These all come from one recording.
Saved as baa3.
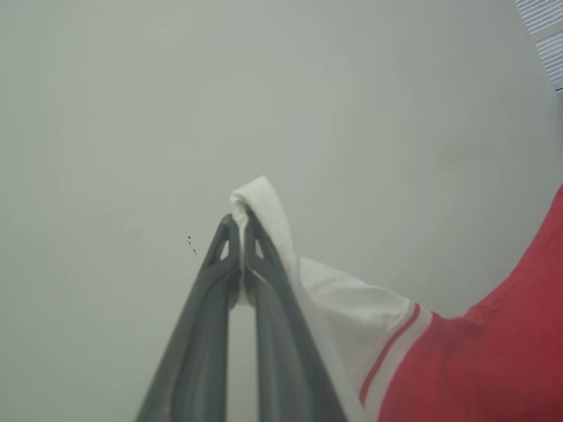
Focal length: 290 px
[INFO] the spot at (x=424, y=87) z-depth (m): 0.550
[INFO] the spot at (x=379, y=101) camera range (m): 0.522
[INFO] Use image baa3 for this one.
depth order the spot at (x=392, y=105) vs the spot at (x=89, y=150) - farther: spot at (x=392, y=105)
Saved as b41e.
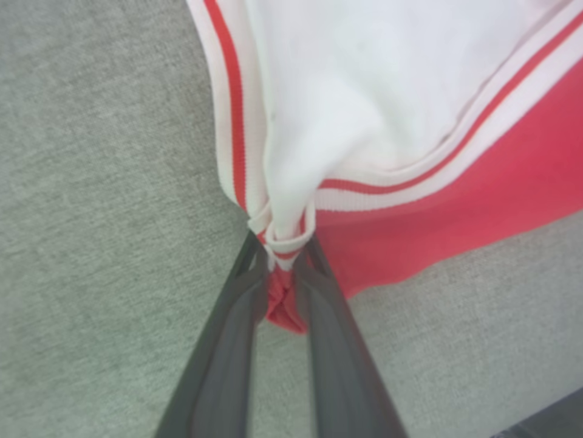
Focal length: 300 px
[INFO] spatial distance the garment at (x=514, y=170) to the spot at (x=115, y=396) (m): 0.165
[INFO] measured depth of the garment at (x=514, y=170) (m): 0.102
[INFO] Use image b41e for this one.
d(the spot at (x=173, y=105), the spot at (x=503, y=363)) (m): 0.169
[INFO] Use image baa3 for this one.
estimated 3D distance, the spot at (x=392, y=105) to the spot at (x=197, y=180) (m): 0.373
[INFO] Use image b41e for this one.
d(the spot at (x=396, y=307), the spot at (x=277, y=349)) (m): 0.048
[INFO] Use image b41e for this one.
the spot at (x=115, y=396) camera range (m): 0.106
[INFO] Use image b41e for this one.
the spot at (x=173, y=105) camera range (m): 0.092
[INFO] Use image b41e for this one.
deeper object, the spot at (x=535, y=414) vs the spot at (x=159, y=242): spot at (x=535, y=414)
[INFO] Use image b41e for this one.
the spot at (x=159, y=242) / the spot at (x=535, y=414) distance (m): 0.182
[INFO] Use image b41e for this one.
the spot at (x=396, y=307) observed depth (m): 0.116
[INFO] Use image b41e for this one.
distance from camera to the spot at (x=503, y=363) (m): 0.129
